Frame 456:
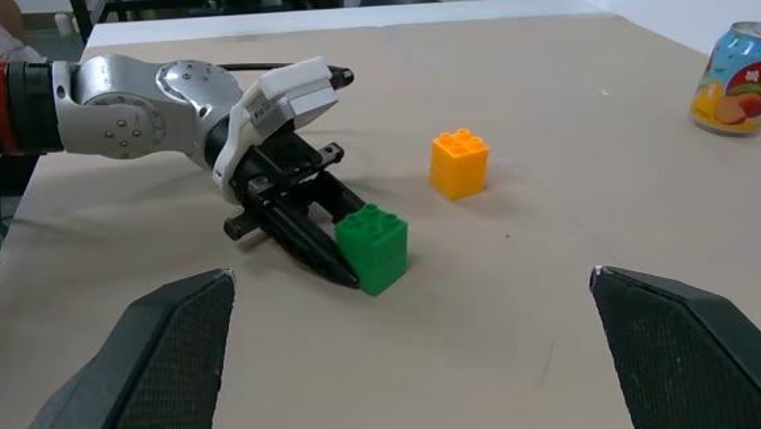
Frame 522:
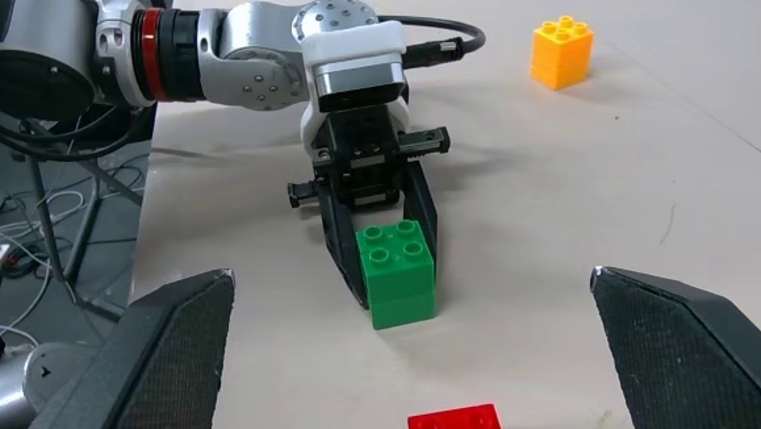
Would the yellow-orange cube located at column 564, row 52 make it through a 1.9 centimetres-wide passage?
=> no
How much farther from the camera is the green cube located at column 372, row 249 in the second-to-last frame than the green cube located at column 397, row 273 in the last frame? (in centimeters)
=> 6.0
